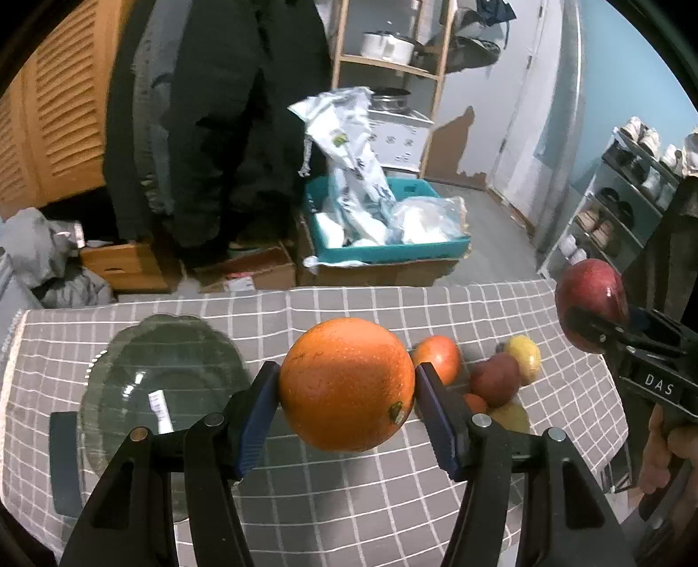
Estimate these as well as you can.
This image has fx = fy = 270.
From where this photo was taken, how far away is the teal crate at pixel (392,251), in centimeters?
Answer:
roughly 54.1 cm
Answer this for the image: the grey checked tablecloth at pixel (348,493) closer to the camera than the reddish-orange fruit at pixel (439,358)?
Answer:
yes
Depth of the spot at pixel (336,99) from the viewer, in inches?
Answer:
roughly 17.3 in
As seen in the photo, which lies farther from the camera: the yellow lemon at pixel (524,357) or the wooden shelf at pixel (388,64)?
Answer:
the wooden shelf
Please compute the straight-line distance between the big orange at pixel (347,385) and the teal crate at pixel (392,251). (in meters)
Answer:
roughly 0.470 m
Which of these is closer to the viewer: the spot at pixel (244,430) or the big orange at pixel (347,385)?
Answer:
the spot at pixel (244,430)
